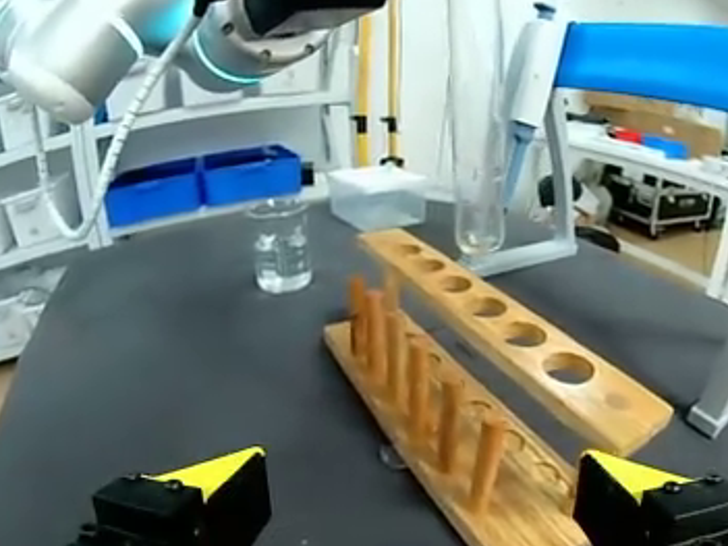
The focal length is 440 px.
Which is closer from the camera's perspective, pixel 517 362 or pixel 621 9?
pixel 517 362

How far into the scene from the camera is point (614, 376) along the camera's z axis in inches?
5.99

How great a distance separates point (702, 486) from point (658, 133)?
3354 mm

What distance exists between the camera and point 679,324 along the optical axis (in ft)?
1.08

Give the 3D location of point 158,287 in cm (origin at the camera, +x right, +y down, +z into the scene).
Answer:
(-24.1, 1.3, 47.3)

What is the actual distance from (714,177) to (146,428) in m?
1.93

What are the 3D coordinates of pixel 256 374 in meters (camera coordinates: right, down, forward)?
(-0.082, 0.074, 0.315)

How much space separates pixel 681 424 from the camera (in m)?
0.22

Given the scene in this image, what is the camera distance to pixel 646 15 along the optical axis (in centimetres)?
293.5

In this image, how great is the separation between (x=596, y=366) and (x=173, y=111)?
175.0 cm

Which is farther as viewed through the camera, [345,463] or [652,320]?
[652,320]

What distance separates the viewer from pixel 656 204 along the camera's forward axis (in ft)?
8.68

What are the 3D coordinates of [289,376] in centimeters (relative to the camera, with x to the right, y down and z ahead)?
(-5.5, 7.4, 31.0)

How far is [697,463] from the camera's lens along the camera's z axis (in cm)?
18.6

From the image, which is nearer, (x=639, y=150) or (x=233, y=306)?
(x=233, y=306)

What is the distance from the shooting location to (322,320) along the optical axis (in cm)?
38.3

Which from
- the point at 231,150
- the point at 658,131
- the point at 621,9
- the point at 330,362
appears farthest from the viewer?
the point at 621,9

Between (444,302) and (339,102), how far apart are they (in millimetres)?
1766

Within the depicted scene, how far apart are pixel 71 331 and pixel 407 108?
241.8 centimetres

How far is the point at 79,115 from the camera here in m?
0.29

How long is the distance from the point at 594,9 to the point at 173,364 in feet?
12.56

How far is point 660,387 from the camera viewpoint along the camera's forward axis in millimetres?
258

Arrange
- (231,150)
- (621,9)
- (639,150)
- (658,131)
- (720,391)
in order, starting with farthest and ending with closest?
(621,9), (658,131), (231,150), (639,150), (720,391)
